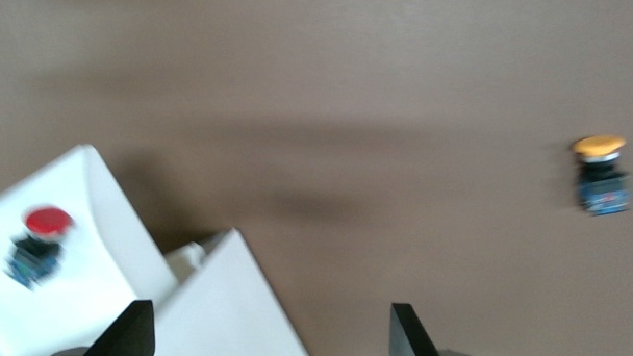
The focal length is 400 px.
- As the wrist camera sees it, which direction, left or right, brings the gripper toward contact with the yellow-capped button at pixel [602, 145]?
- right
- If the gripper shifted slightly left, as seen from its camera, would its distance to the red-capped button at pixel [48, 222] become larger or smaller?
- smaller
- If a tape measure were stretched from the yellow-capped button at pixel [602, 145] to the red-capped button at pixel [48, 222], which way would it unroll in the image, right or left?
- left
